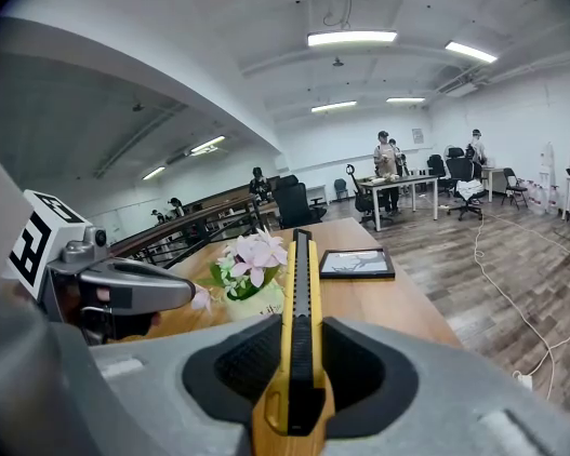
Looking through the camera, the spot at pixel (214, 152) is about 17.7 feet away.
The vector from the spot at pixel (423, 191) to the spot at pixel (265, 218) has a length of 15.9 feet.
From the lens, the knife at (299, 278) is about 0.4 feet away.
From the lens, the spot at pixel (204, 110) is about 5.7 feet away.
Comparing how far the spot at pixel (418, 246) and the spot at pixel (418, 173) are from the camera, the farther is the spot at pixel (418, 173).
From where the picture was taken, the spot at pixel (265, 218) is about 9.6 feet away.
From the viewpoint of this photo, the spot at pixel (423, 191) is 13.1 feet away.
